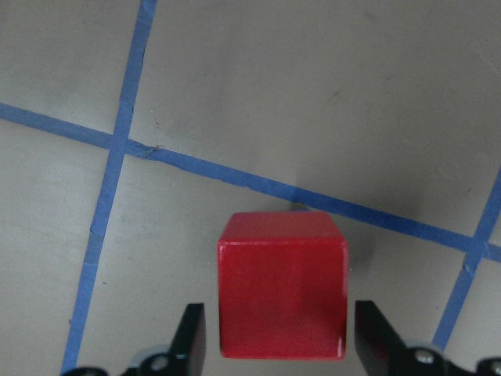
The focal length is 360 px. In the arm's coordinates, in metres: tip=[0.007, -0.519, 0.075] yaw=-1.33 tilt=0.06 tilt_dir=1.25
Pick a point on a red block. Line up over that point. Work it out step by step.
Red block: pixel (282, 262)
Spot straight below the gripper: (278, 319)
Gap right in the picture ≈ 0.002 m
Gap up in the picture ≈ 0.033 m
Picture right, in the arm's axes = (cos(yaw), sin(yaw)) = (cos(-1.33), sin(-1.33)) = (0.238, -0.971)
Picture up, in the arm's axes = (-sin(yaw), cos(yaw)) = (0.971, 0.238)
Move = gap right · picture right + gap up · picture up = 0.002 · (0.238, -0.971) + 0.033 · (0.971, 0.238) = (0.033, 0.006) m
Target = tip + move = (0.007, -0.519) + (0.033, 0.006) = (0.040, -0.513) m
Distance to move = √(0.033² + 0.006²) = 0.034 m
Lined up already (within 0.02 m)? 0.034 ≥ 0.02, so no
